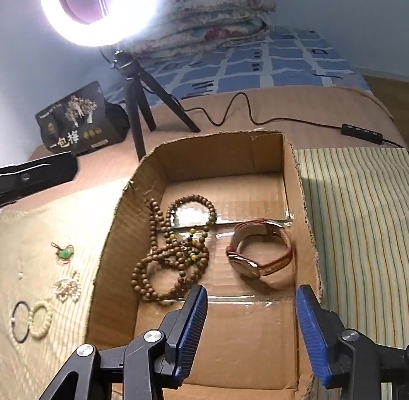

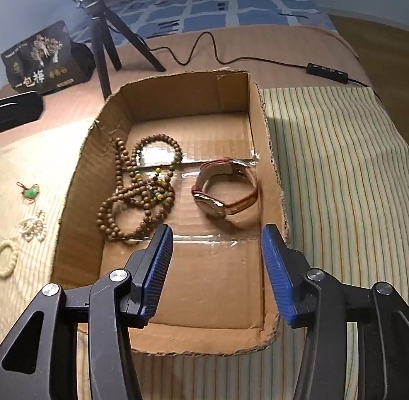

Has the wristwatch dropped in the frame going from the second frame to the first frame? yes
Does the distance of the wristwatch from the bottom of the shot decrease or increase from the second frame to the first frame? decrease
